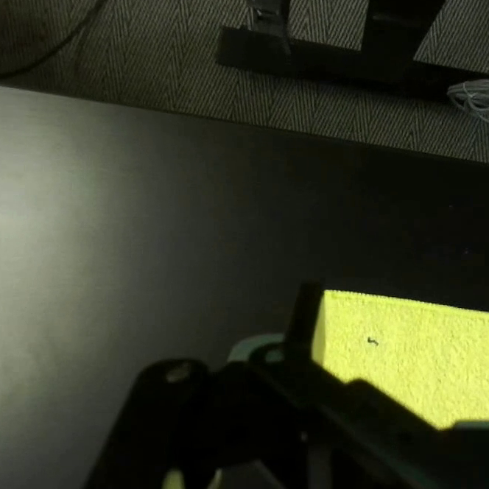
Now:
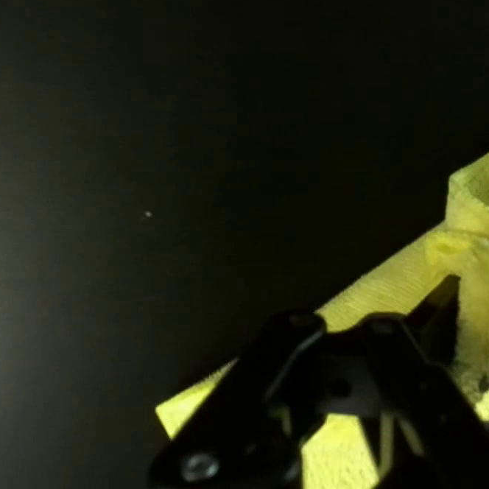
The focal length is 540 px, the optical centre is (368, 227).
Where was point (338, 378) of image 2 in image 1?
on the gripper
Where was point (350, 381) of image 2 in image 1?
on the gripper
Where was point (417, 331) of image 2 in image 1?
on the gripper
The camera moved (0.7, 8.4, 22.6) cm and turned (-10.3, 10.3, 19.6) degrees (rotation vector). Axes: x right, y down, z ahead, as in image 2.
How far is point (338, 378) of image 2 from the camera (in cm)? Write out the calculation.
Match in image 1: it moves with the camera, so can't triangulate
Depth by eye ≈ 10.6 cm
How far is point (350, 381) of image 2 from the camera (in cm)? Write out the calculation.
Match in image 1: it moves with the camera, so can't triangulate
Depth by eye ≈ 10.5 cm
